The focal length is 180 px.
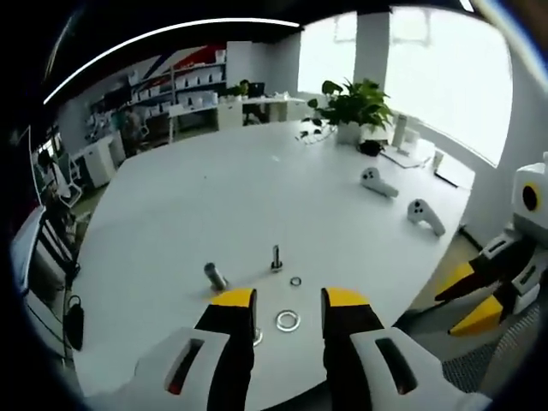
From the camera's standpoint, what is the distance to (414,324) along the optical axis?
19.0cm

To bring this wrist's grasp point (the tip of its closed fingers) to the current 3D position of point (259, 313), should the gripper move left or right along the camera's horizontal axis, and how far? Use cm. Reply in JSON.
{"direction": "left", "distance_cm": 3.8}

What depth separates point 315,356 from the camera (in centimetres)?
18.6

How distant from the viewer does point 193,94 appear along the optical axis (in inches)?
142.31

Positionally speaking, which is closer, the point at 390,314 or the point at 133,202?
the point at 390,314

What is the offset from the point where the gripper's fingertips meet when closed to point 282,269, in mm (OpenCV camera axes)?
(-3, 54, 179)

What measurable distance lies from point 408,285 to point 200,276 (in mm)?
383

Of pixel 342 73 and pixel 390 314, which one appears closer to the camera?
pixel 390 314

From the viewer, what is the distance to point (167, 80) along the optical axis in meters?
3.059

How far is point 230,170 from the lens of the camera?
0.576m

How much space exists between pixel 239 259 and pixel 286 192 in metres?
0.235

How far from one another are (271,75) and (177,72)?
260.3cm

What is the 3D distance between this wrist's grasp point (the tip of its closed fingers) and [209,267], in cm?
14.4

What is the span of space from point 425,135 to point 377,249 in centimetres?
225.3

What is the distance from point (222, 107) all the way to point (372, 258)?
2.872 meters

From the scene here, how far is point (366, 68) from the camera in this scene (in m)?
1.942

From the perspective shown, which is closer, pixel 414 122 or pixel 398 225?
pixel 398 225

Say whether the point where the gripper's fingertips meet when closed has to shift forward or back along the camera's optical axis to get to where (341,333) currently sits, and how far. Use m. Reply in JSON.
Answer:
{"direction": "back", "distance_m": 0.065}

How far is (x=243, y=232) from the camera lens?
36.8 centimetres

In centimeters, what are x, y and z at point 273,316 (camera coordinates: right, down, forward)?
(-1.8, 15.9, 23.6)

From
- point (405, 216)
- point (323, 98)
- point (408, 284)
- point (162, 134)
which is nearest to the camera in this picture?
point (408, 284)

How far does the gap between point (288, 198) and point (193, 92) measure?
4.969m

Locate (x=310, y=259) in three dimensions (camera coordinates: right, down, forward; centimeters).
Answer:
(4.4, 9.2, 32.0)

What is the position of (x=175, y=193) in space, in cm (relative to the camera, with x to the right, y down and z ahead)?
(-32.8, -4.5, 47.1)

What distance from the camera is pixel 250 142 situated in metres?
0.805

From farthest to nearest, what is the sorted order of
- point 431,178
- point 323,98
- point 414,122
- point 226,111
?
point 323,98 → point 226,111 → point 414,122 → point 431,178

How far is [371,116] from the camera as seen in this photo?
0.726m
